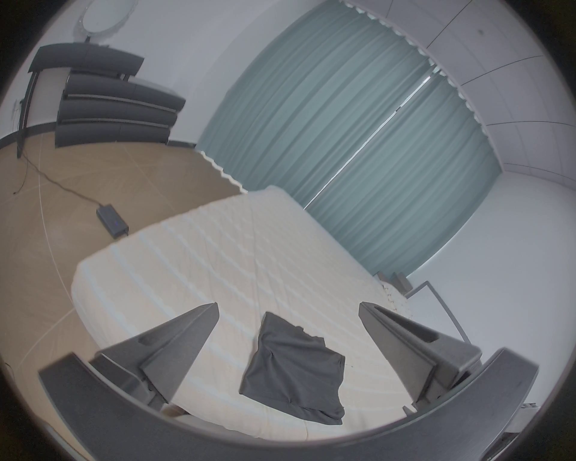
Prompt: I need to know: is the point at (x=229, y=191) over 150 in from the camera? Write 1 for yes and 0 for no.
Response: 0

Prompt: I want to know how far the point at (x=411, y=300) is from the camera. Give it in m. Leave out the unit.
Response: 1.425

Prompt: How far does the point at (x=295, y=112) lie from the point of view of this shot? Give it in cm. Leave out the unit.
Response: 142.7

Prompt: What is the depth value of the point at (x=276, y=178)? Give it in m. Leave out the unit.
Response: 1.722

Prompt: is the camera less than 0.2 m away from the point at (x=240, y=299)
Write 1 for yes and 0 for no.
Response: 0

